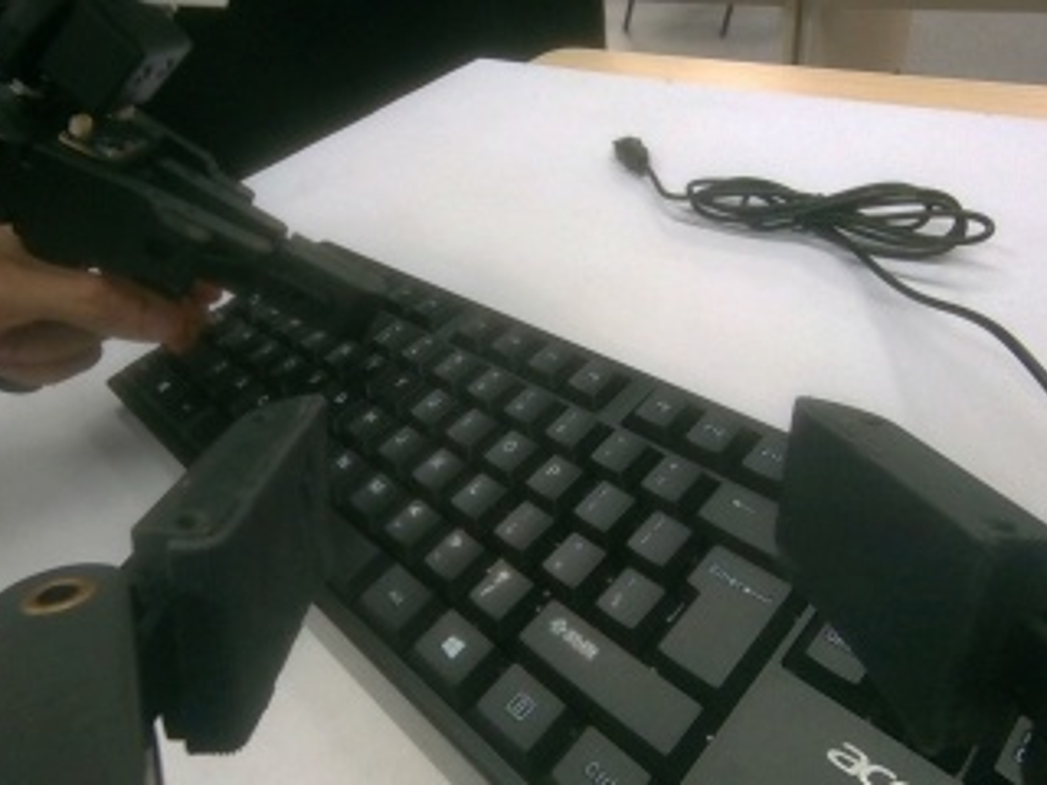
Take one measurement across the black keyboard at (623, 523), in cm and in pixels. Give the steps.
True size: about 12.5 cm
Edges: (425, 713), (740, 412)
Size in the image = sqrt((740 - 425)^2 + (713 - 412)^2) = 436 px
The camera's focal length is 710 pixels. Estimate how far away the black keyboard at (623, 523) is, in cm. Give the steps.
Distance from the camera = focal length * true size / size in the image = 710 * 12.5 / 436 = 20.4 cm
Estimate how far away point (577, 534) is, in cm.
19.7
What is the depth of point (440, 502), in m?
0.220
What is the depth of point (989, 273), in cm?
27.7
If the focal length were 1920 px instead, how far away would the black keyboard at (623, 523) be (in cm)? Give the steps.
Distance from the camera = focal length * true size / size in the image = 1920 * 12.5 / 436 = 55.0 cm
